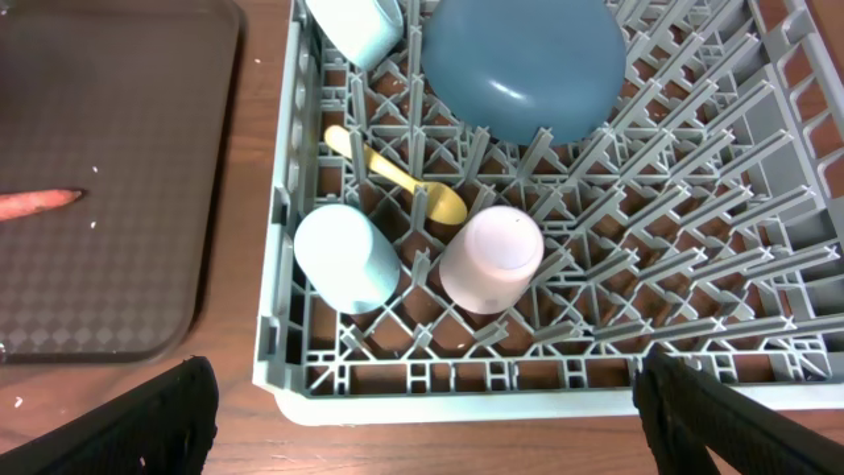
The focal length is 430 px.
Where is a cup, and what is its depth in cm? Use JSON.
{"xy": [491, 259], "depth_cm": 29.3}
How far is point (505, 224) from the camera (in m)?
0.302
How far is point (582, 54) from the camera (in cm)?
37.1
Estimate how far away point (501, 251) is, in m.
0.295
